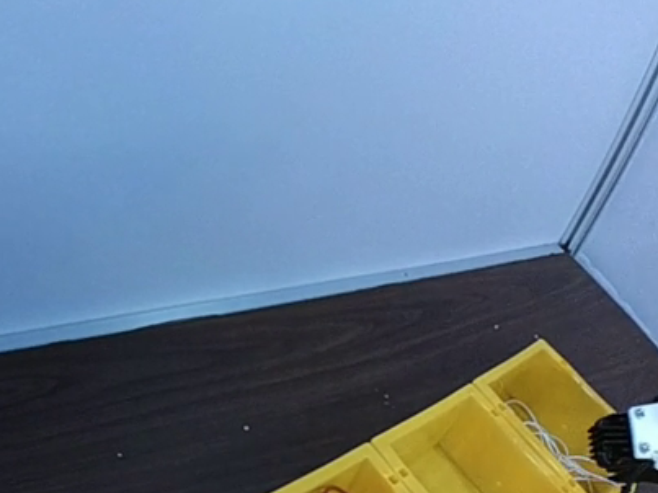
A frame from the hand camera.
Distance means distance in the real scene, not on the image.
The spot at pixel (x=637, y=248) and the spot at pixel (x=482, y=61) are 0.446 meters apart.
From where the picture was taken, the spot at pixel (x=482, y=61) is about 0.548 meters away.
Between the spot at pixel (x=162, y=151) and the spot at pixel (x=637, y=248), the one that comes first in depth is the spot at pixel (x=162, y=151).
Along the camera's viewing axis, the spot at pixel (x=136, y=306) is 0.530 meters out.
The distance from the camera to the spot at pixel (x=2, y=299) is 0.443 meters.
